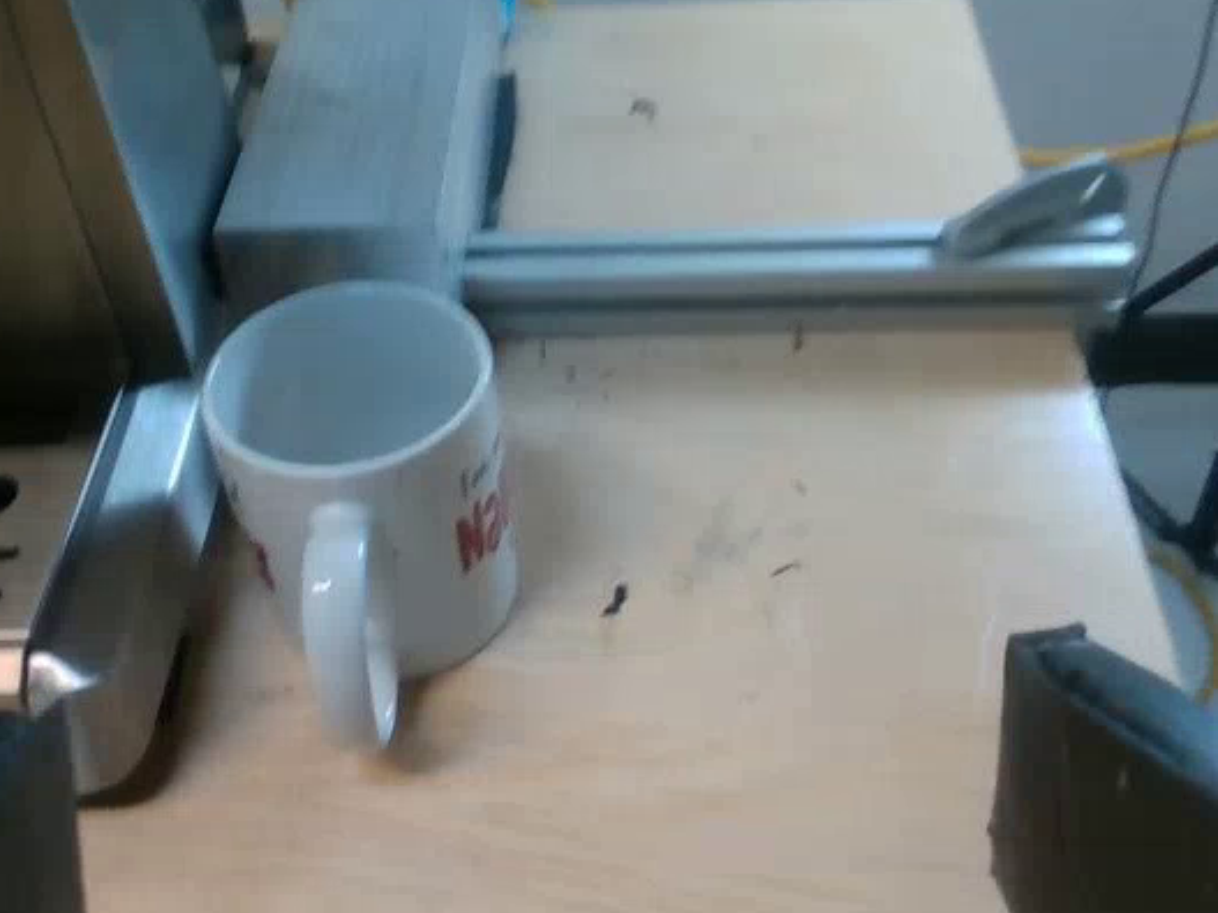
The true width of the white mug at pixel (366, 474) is 0.073 m.
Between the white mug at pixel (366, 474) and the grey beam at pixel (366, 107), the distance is 0.210 m.
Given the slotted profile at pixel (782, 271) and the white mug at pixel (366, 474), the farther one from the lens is the slotted profile.
